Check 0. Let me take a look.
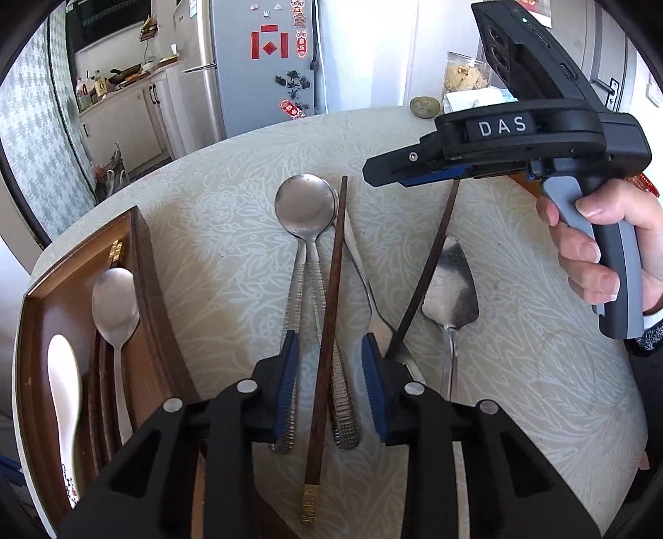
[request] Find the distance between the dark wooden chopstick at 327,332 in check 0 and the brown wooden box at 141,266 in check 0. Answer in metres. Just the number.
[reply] 0.128
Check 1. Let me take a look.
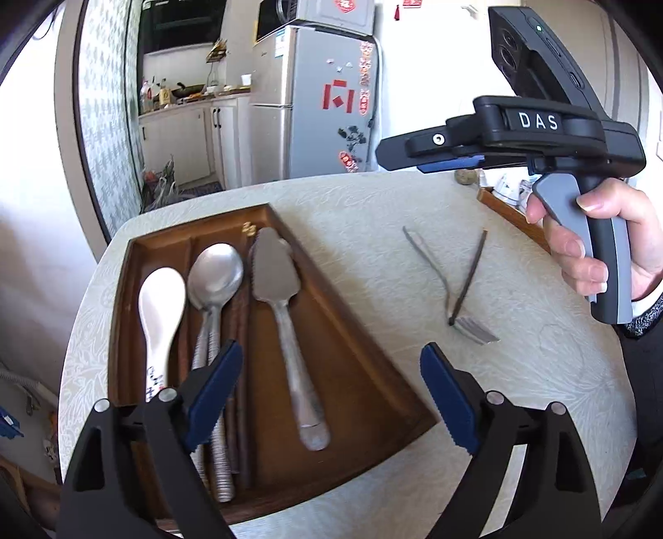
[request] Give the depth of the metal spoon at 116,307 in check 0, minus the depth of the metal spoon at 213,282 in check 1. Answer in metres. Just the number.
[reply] -0.078
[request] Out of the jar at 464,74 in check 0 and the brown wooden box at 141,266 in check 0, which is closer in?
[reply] brown wooden box
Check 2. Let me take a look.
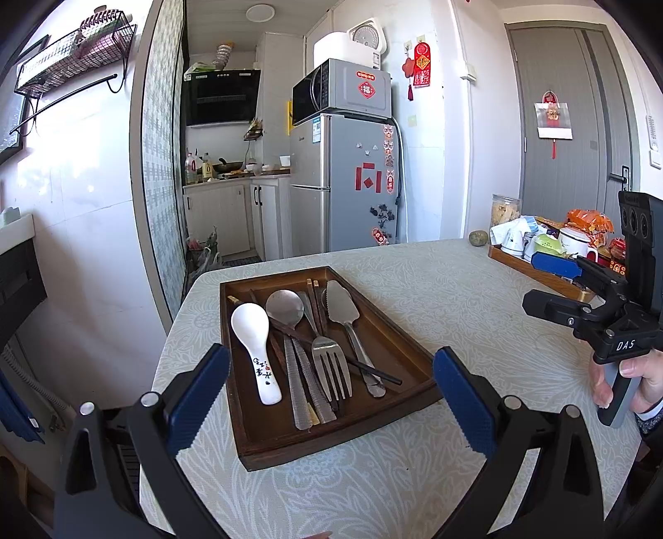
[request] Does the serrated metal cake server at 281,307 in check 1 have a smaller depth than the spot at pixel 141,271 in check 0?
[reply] no
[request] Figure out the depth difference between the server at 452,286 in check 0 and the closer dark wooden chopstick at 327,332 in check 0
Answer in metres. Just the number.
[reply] 0.021
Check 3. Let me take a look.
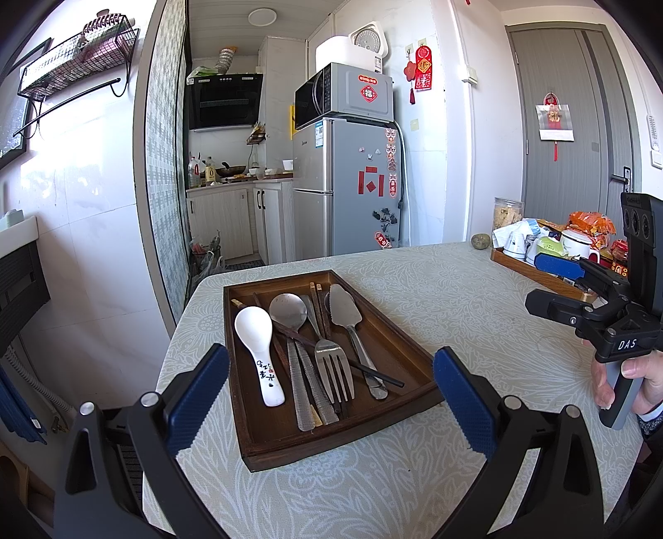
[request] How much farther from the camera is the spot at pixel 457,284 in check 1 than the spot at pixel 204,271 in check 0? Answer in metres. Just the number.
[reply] 0.079
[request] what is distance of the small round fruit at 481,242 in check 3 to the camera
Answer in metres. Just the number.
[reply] 0.607
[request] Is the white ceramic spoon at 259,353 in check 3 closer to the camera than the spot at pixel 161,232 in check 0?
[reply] no
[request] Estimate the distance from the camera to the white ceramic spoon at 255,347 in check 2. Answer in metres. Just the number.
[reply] 0.237
